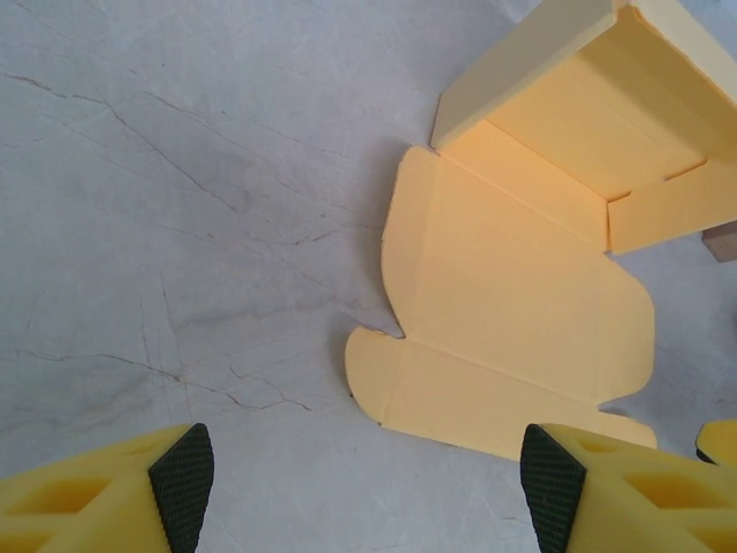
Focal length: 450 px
Compare the depth of point <133, 105> and point <356, 182>; which is closer to the camera?
Point <133, 105>

Checking: how far is point <181, 218> from my camera right now?
169 millimeters

Is it point <478, 52> or point <671, 535> that's closer to the camera?
Point <671, 535>

Need depth of point <468, 439> from the camera.
212 millimeters

Please estimate how far point <671, 535> lies from point <356, 182>.
179 millimeters

Give me the range from the camera to point <445, 269>.
228 millimeters

